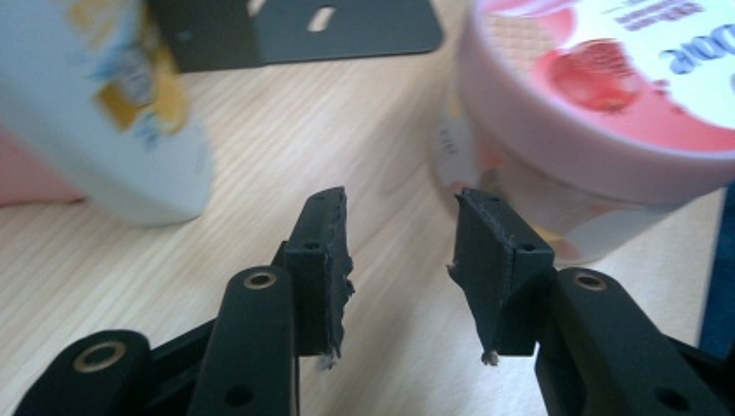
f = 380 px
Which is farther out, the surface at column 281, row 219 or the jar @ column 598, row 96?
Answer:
the surface at column 281, row 219
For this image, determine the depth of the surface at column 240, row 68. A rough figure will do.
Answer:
19cm
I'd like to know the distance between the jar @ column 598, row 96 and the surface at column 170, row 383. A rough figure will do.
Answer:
11cm
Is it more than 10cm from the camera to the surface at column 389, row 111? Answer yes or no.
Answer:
yes
